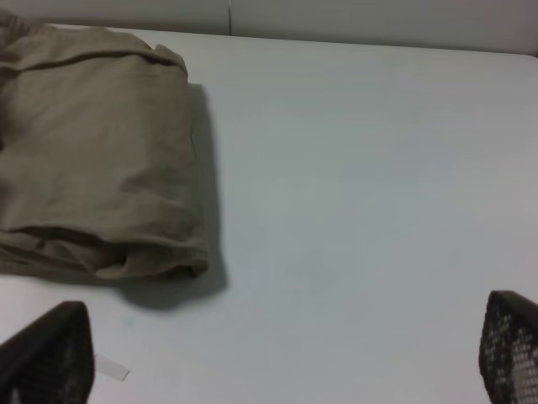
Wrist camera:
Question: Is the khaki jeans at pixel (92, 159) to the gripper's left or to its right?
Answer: left

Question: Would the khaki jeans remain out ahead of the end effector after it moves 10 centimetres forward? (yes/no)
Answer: yes

